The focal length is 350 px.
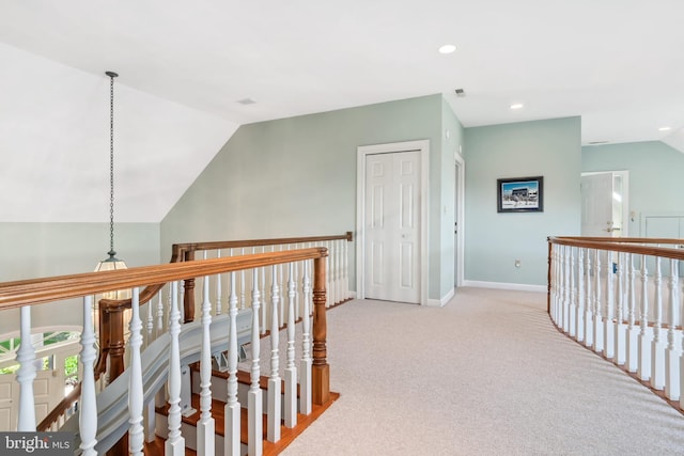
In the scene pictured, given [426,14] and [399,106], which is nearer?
[426,14]

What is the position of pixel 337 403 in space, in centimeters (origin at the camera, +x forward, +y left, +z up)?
(200, 3, -99)

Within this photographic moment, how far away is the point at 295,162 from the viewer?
509cm

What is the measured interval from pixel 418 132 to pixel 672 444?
3.46 m

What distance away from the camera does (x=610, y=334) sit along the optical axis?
2.56 metres

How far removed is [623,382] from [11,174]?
5.87 m

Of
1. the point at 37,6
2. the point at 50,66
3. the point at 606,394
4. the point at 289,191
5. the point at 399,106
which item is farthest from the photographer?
the point at 289,191

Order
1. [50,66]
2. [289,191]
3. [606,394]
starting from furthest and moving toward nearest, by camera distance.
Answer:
[289,191]
[50,66]
[606,394]

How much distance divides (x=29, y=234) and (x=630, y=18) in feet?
21.9

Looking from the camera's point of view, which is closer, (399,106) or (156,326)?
(156,326)

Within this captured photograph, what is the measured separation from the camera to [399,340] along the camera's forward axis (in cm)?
303

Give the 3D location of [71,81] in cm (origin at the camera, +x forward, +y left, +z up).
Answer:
(359, 275, 148)

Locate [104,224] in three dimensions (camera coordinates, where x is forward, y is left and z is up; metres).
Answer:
(5.38, 3.61, 0.05)

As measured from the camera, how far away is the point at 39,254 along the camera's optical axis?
185 inches

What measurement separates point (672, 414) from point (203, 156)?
5.82 meters

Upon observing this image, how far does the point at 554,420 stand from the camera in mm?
1810

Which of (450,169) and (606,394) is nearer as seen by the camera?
(606,394)

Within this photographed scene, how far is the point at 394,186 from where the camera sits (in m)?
4.46

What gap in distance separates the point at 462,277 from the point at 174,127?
474cm

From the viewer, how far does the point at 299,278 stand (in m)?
4.14

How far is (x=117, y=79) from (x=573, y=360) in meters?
4.97

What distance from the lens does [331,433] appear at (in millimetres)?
1732

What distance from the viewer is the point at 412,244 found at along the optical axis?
4348 mm
